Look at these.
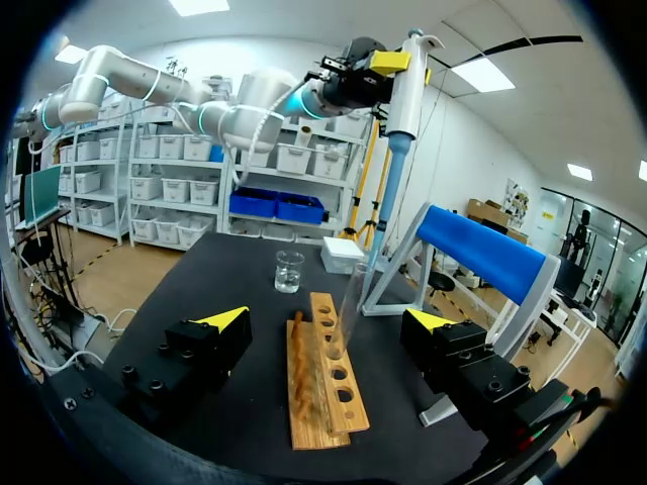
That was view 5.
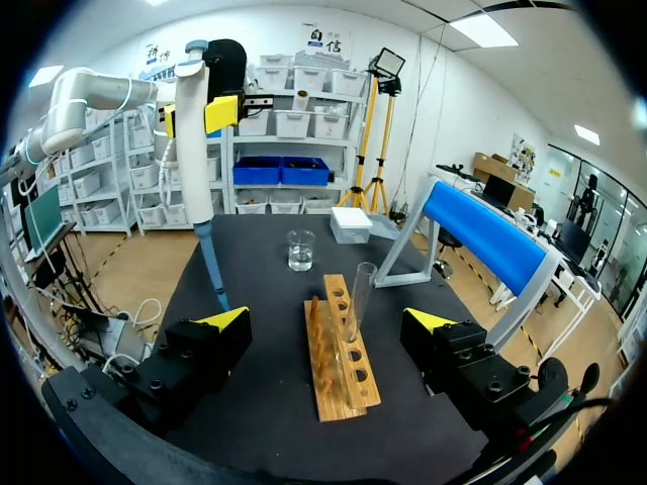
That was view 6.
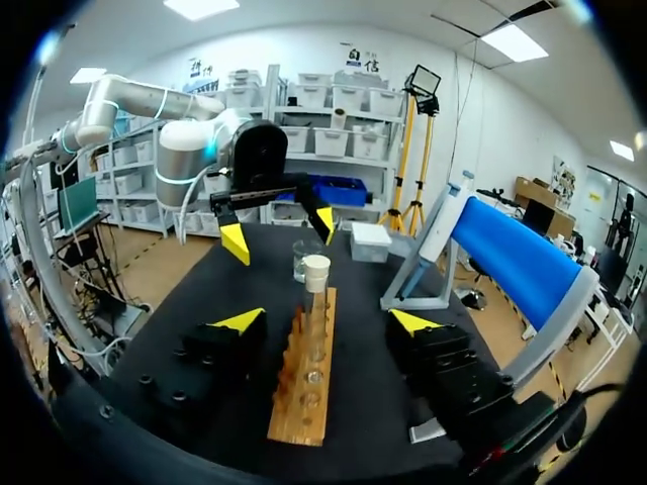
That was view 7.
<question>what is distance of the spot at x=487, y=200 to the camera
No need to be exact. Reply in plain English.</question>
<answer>The camera is 1728mm from the spot at x=487, y=200.</answer>
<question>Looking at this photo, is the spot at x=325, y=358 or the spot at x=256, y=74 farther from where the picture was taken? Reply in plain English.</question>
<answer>It would be the spot at x=256, y=74.</answer>
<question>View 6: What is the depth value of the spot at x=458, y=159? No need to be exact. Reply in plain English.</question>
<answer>It's 2594mm away.</answer>
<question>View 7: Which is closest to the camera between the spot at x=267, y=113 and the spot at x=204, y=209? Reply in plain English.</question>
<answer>That would be the spot at x=267, y=113.</answer>
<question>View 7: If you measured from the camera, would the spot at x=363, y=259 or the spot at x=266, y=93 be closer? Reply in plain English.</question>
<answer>The spot at x=363, y=259 is in front.</answer>
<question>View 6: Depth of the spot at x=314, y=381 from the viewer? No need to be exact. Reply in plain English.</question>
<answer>The depth is 270mm.</answer>
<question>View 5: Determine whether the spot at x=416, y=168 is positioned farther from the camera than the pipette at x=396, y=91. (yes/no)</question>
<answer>yes</answer>
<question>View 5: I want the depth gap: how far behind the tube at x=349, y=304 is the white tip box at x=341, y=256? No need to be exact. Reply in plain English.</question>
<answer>The gap is 402mm.</answer>
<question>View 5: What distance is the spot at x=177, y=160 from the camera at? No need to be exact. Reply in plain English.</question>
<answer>I'd estimate 1509mm.</answer>
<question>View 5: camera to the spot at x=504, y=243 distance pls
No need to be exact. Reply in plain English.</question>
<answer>Looks like 214mm.</answer>
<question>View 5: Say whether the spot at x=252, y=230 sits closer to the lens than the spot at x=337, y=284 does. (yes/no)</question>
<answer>no</answer>
